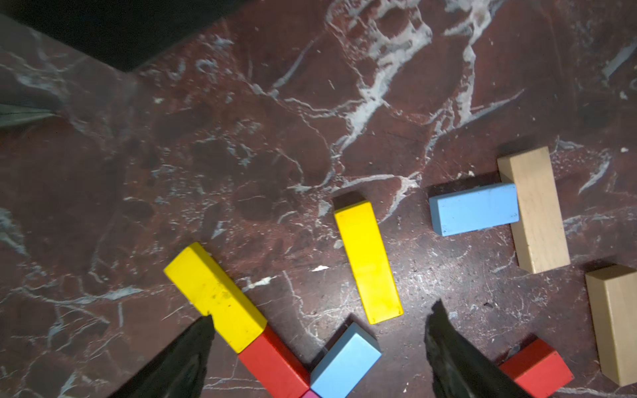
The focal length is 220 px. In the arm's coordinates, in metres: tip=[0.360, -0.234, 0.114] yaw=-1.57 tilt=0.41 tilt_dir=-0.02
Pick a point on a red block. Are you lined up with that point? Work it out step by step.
Red block: pixel (268, 360)
Going straight down, the gripper lands at: (317, 253)
Offset right in the image ≈ -0.041 m
Offset up in the image ≈ -0.081 m
Image right, in the arm's axes = (cos(yaw), sin(yaw)) = (cos(-1.57), sin(-1.57)) = (0.001, -1.000)
Image up, in the arm's axes = (-sin(yaw), cos(yaw)) = (1.000, 0.001)
Move = offset right * image right + offset up * image up = -0.041 * (0.001, -1.000) + (-0.081) * (1.000, 0.001) = (-0.081, 0.041) m
New position = tip + move = (0.360, -0.234) + (-0.081, 0.041) = (0.279, -0.193) m
Length of the move = sqrt((-0.081)^2 + 0.041^2) = 0.091 m
Lined up (within 0.02 m)? 0.091 >= 0.02, so no
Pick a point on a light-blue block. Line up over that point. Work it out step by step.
Light-blue block: pixel (481, 208)
Going straight down, the gripper lands at: (317, 253)
Offset right in the image ≈ 0.127 m
Offset up in the image ≈ 0.038 m
Image right, in the arm's axes = (cos(yaw), sin(yaw)) = (cos(-1.57), sin(-1.57)) = (0.001, -1.000)
Image up, in the arm's axes = (-sin(yaw), cos(yaw)) = (1.000, 0.001)
Move = offset right * image right + offset up * image up = 0.127 * (0.001, -1.000) + 0.038 * (1.000, 0.001) = (0.038, -0.127) m
New position = tip + move = (0.360, -0.234) + (0.038, -0.127) = (0.398, -0.361) m
Length of the move = sqrt(0.038^2 + (-0.127)^2) = 0.133 m
Already lined up (within 0.02 m)? 0.133 >= 0.02, so no
